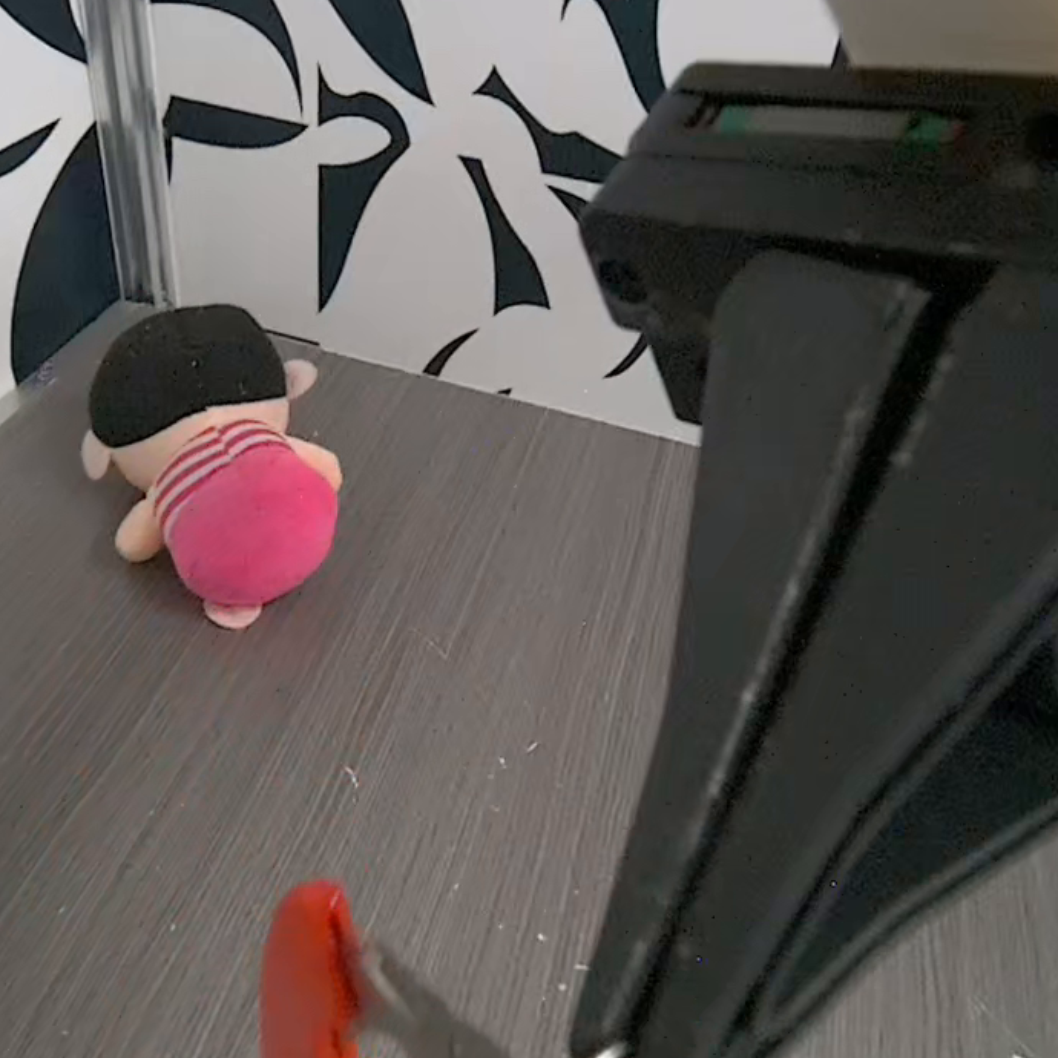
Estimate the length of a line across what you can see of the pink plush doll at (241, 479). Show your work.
Physical size ≈ 17.0 cm
Opposite edges: (99, 366), (329, 549)
Apparent size = √((329 - 99)² + (549 - 366)²) = 294 px
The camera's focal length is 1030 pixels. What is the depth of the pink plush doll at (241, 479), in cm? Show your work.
Distance = focal length · physical size / apparent size = 1030 · 17.0 / 294 = 59.6 cm
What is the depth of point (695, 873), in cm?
9.7
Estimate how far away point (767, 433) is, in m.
0.10
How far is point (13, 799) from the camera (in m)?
0.47
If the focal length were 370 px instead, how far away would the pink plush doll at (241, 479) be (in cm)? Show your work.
Distance = focal length · physical size / apparent size = 370 · 17.0 / 294 = 21.4 cm
